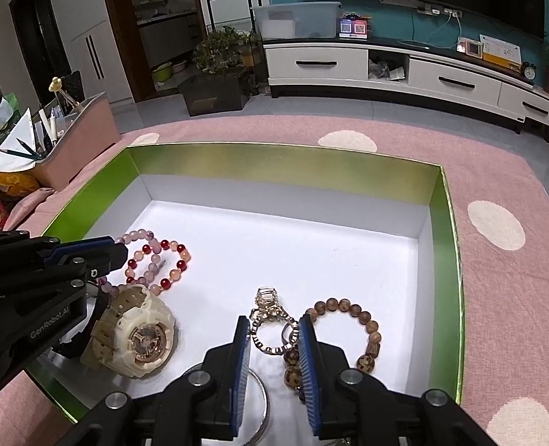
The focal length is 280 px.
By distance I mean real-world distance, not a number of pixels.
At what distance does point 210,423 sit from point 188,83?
184.1cm

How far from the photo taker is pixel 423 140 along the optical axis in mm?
332

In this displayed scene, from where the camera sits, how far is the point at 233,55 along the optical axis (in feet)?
5.41

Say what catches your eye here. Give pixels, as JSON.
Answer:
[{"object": "gold chain", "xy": [268, 321]}]

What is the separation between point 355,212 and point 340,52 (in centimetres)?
154.2

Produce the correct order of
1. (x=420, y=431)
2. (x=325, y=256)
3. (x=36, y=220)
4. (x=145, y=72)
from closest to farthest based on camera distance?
(x=420, y=431)
(x=325, y=256)
(x=36, y=220)
(x=145, y=72)

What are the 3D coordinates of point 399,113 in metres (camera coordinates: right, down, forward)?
(0.705, -0.642, 1.421)

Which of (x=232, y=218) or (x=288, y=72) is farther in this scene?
(x=288, y=72)

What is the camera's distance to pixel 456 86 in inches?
49.82

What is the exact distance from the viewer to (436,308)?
0.12 metres

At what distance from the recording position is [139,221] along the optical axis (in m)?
0.27

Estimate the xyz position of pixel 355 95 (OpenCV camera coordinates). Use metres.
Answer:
(0.494, -0.796, 1.570)

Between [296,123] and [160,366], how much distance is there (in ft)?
1.14

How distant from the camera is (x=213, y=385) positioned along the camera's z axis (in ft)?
0.23

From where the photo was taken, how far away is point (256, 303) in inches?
7.07

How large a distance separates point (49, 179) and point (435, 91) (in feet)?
5.88

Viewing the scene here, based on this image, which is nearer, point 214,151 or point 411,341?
point 411,341

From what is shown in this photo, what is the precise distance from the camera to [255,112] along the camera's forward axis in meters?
1.58
